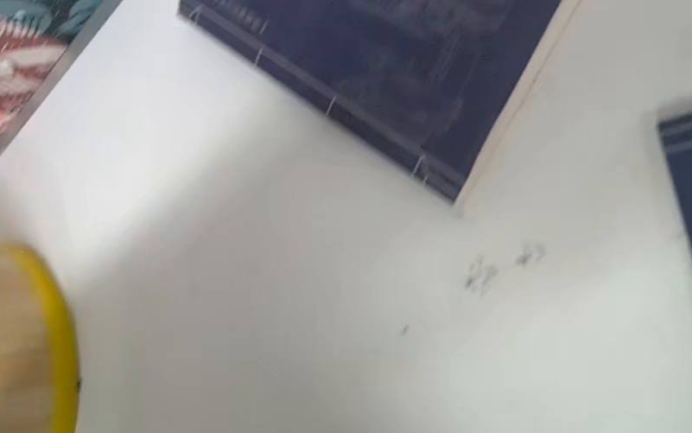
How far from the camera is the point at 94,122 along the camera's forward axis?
35.6 cm

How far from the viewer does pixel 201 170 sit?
30.6 centimetres

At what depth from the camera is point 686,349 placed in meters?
0.191

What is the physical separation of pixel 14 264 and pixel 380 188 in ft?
0.811

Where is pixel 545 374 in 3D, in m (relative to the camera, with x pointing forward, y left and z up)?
(0.212, -0.072, -0.053)

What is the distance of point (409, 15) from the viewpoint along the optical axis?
237 mm

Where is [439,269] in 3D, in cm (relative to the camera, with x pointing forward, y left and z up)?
(23.6, -3.7, -2.0)

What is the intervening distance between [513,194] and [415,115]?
4.9cm

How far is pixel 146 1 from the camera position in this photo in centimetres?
33.6

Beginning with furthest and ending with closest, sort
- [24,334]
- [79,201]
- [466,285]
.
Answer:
[79,201] → [24,334] → [466,285]

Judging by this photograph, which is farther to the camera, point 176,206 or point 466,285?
point 176,206

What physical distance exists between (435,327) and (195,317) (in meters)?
0.134

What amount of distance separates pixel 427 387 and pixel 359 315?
0.040 m

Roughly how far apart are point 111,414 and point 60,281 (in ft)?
0.286

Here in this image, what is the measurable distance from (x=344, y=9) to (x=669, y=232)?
152mm

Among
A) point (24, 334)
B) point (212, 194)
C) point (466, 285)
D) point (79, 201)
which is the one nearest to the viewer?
point (466, 285)

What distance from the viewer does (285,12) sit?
27.1cm

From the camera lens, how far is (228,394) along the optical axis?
0.945 ft

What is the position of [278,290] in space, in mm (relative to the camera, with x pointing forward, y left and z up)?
(276, 32, -33)

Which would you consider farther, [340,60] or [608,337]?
[340,60]

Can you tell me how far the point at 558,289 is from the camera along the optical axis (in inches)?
8.34

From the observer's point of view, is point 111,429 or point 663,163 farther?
point 111,429

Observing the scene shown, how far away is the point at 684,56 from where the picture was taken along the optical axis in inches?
7.67
